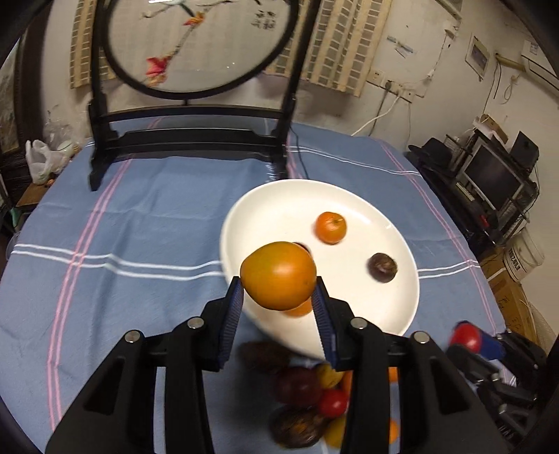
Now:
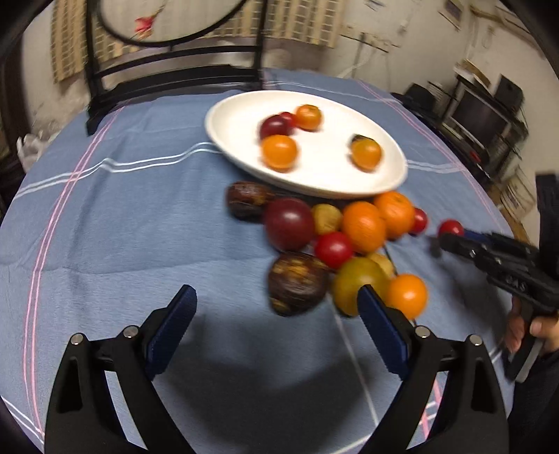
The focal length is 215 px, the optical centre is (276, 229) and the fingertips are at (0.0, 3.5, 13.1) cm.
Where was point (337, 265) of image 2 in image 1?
[333, 417]
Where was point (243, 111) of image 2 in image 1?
[261, 214]
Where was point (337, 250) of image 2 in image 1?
[335, 407]
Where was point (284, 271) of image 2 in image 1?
[289, 428]
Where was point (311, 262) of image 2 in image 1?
[312, 419]
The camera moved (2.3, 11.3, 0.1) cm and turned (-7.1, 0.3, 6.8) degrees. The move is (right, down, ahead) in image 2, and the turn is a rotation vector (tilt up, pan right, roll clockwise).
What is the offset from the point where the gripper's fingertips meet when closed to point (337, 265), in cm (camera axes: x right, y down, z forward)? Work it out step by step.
Same point in image 1: (333, 417)
Lens distortion: too large to triangulate
Depth by eye ≈ 14.7 cm
Right of the camera = (x - centre x) · depth / focal length = (337 - 276) · 14.7 / 215 = 4.2 cm
Down from the camera = (y - centre y) · depth / focal length = (265 - 229) · 14.7 / 215 = 2.5 cm
From the fingertips = (right, down, depth) - fingertips = (4.2, 2.5, 14.7) - (0.0, 3.5, 13.1) = (4.2, -1.0, 1.6) cm
If I closed now, would that point be between the fingertips? no
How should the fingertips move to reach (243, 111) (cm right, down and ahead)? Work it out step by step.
Same point in image 1: (261, 214)
Lens distortion: too large to triangulate
Depth by eye ≈ 27.5 cm
Right of the camera ≈ -4.8 cm
Down from the camera ≈ -17.1 cm
From the fingertips = (right, down, depth) - fingertips = (-4.8, -17.1, 27.5) - (0.0, 3.5, 13.1) = (-4.8, -20.6, 14.4) cm
If I closed now, would that point be between the fingertips? no
